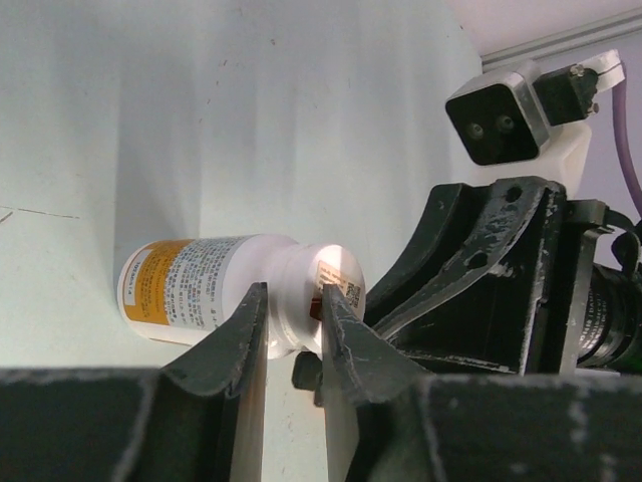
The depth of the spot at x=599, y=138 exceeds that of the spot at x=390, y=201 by 0.293 m.
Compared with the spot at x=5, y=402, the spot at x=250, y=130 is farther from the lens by 0.249 m.
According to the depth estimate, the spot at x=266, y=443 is 0.272 m from the camera.
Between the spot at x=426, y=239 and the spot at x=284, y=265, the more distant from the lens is the spot at x=426, y=239.
